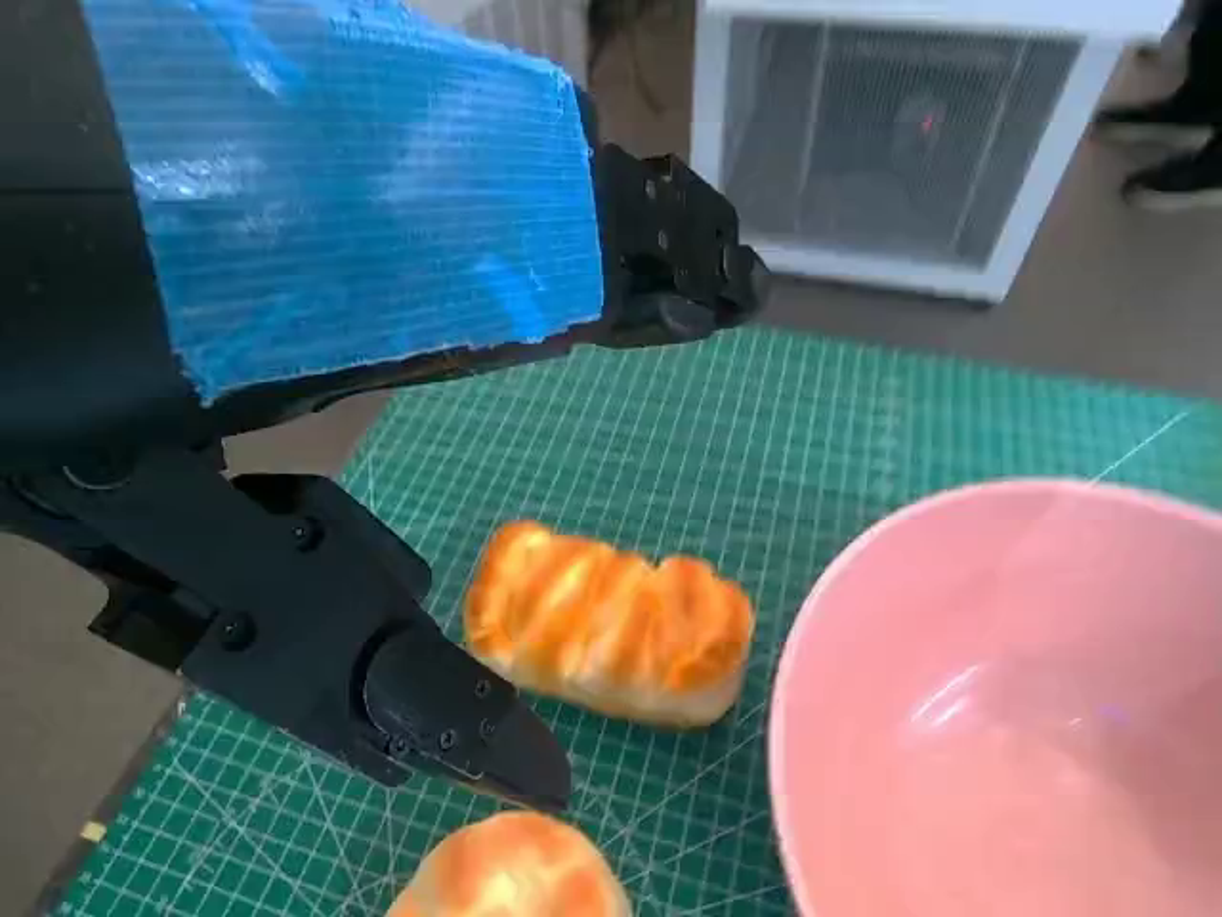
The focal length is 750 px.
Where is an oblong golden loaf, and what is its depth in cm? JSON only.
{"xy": [608, 623], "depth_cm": 27.2}
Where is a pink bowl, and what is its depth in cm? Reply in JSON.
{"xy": [1012, 709], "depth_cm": 27.2}
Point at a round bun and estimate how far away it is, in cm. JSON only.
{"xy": [506, 874], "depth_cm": 21.6}
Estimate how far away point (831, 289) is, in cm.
151.0
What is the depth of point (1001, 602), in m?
0.258
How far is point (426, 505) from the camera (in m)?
0.358
